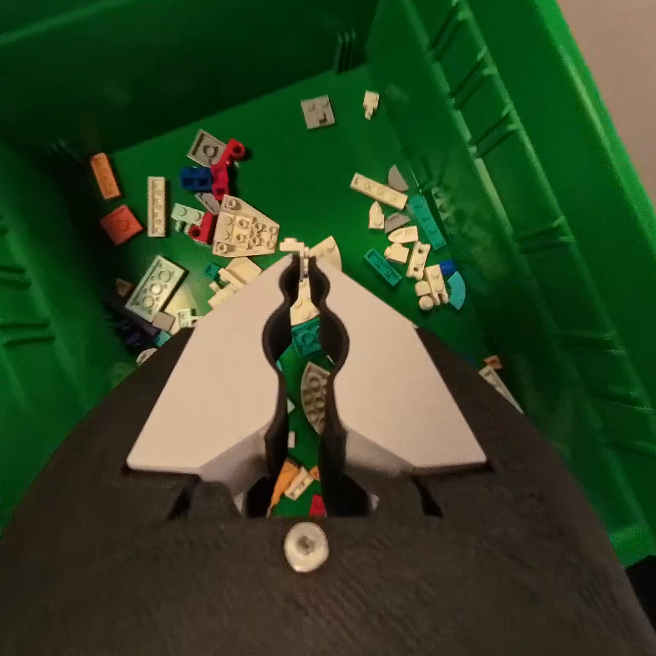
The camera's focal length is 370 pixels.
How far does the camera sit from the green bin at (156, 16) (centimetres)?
Looks like 12.6cm.
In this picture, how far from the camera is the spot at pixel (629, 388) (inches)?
Roughly 5.8in.
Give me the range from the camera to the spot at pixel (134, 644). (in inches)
1.7in.
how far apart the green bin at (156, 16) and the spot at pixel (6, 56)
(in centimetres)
They're about 5.5cm apart.
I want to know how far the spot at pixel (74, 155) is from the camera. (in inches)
About 6.7in.
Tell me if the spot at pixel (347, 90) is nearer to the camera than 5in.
no
